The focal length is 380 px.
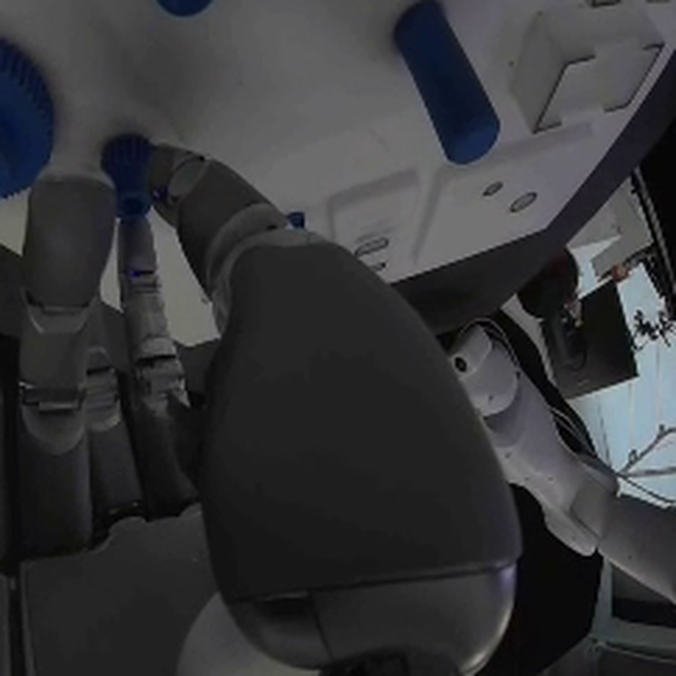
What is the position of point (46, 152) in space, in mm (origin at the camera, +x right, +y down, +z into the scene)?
(-92, -49, 89)

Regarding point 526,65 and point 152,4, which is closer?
point 152,4

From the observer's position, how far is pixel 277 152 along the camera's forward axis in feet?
0.44

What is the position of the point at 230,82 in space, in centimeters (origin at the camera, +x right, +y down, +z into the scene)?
(-2.9, -6.1, 9.7)

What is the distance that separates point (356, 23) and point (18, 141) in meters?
0.11

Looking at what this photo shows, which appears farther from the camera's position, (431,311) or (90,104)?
(431,311)

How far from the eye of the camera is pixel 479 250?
351mm

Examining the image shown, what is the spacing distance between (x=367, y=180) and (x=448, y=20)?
3.76 inches

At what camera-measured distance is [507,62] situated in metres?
0.15

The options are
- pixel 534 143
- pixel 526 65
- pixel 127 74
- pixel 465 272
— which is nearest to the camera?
pixel 127 74

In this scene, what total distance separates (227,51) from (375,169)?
0.11m

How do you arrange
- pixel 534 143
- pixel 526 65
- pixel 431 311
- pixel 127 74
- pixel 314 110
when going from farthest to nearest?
pixel 431 311 → pixel 534 143 → pixel 526 65 → pixel 314 110 → pixel 127 74

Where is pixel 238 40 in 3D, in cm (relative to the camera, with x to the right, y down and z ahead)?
(-2.3, -6.5, 8.6)

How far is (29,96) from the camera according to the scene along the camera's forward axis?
71 mm

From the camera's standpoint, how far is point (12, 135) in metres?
0.07

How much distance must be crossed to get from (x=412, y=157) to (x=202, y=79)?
0.13 meters

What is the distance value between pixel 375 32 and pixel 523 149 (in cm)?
15.1

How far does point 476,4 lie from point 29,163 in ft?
0.50

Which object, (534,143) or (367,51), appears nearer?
(367,51)

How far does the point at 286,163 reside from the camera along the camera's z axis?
0.531 feet

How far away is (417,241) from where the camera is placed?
0.926 ft

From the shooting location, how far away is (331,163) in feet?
0.57

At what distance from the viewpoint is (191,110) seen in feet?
0.33
